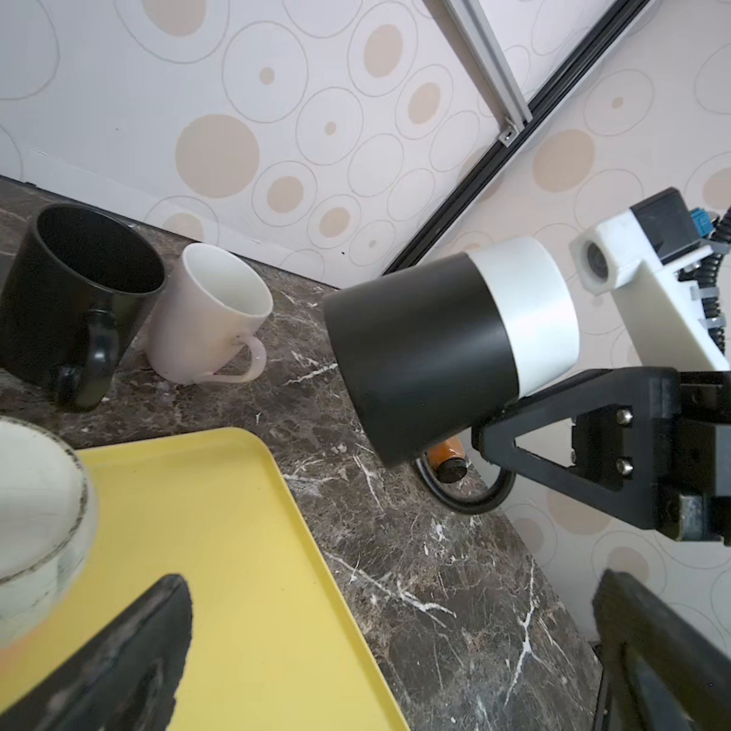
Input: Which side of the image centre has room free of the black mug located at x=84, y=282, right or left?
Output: Right
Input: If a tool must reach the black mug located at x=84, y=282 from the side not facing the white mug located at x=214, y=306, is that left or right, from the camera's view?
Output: Left
